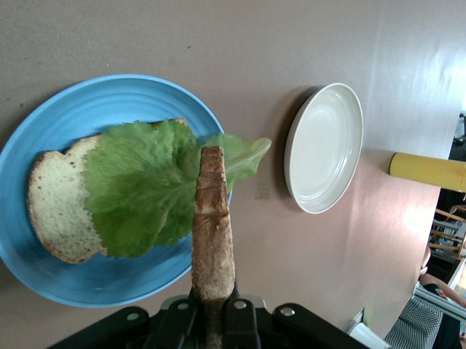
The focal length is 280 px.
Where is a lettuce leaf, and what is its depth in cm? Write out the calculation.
Pixel: (141, 172)
Opposite edges: (173, 120), (182, 237)
Span in the image = sqrt((182 - 173)^2 + (237 - 120)^2) = 117 px
True span: about 10.5 cm
Distance from the camera = focal length * true span / span in the image = 280 * 10.5 / 117 = 25.1 cm
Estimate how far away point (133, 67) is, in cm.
23.5
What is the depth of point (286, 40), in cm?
34.5
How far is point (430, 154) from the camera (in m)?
0.908
